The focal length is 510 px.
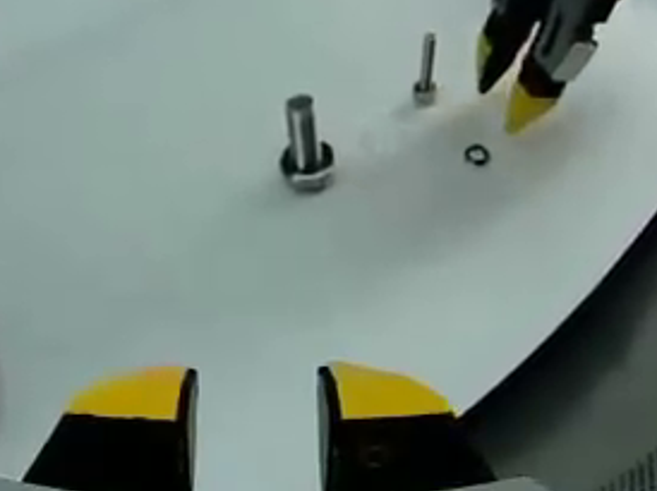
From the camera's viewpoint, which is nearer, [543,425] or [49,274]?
[543,425]

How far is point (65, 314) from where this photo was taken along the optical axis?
0.984 feet

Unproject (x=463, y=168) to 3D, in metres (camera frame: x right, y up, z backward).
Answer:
(0.097, 0.051, -0.352)

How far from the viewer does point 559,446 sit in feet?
0.849

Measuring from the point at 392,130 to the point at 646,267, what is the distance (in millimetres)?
219

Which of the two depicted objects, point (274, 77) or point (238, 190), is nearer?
point (238, 190)

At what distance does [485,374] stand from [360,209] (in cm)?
13.6

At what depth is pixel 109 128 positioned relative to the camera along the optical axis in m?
0.388

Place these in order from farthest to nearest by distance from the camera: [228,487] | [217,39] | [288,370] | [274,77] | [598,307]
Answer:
1. [217,39]
2. [274,77]
3. [598,307]
4. [288,370]
5. [228,487]

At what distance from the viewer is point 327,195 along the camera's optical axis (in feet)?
1.134

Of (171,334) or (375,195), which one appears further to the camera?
(375,195)

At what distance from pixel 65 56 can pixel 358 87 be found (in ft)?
1.006

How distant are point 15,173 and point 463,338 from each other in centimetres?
36.5

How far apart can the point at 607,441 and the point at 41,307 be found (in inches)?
14.45

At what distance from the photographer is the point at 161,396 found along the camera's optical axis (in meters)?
0.098

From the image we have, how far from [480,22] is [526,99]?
17.9 centimetres

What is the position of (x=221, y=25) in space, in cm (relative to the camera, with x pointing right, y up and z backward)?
(-10.3, 21.6, -46.0)

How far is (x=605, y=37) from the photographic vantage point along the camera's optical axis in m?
0.431

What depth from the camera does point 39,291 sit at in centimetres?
30.8

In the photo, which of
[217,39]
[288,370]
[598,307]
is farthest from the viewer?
[217,39]

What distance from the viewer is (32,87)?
0.425 metres

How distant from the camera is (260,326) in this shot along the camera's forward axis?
297mm

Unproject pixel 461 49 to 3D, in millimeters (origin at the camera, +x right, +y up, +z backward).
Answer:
(125, 170, -423)
